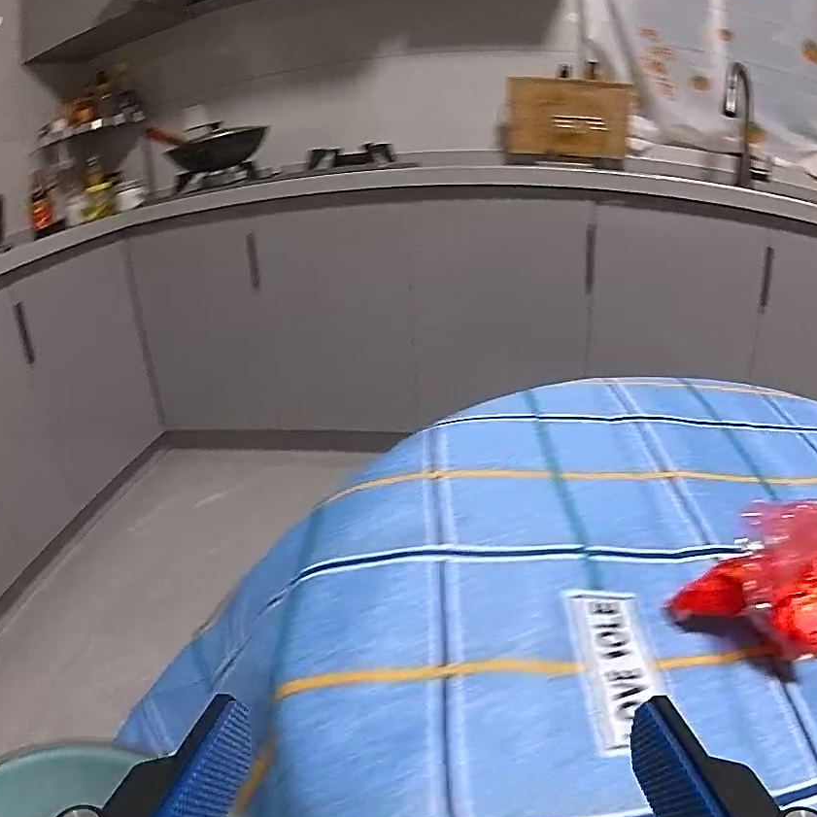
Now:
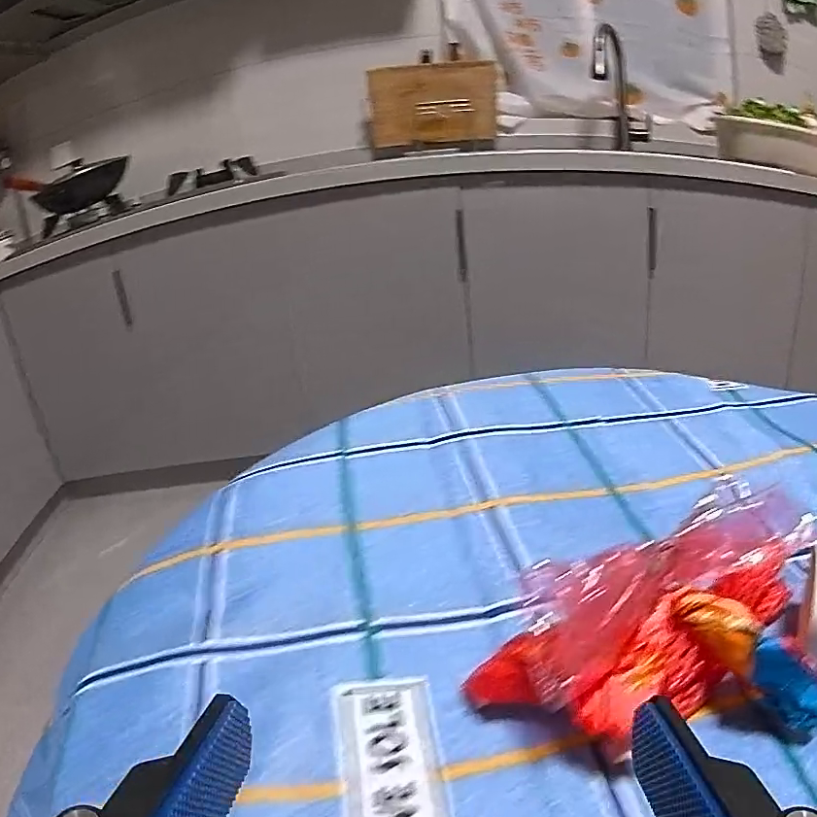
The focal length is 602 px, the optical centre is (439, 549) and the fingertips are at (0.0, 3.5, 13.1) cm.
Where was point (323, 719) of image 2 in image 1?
[558, 614]
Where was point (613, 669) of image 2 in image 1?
[794, 593]
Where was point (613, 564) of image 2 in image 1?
[800, 510]
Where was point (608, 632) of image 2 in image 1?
[792, 563]
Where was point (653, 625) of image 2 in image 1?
out of view
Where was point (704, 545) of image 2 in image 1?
out of view
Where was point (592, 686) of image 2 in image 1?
[780, 602]
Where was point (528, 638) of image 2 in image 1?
[734, 561]
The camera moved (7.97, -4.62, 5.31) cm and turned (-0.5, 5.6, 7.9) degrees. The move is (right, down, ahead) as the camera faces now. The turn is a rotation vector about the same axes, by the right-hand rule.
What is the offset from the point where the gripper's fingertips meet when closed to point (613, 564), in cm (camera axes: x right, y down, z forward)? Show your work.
Same point in image 1: (800, 510)
Lens distortion: too large to triangulate
Estimated depth ≈ 20.1 cm
Right of the camera ≈ 6.0 cm
Down from the camera ≈ 0.5 cm
From the fingertips = (right, down, depth) - fingertips = (6.0, 0.5, 20.1) - (0.0, 3.5, 13.1) = (6.0, -3.0, 7.0) cm
If I closed now, would that point be between the fingertips? no
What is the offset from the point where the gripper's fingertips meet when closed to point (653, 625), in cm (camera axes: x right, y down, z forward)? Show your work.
Same point in image 1: out of view, so can't triangulate
Estimated depth ≈ 21.1 cm
Right of the camera ≈ 7.9 cm
Down from the camera ≈ 2.8 cm
From the fingertips = (right, down, depth) - fingertips = (7.9, 2.8, 21.1) - (0.0, 3.5, 13.1) = (7.9, -0.7, 8.0) cm
If I closed now, would that point be between the fingertips? no
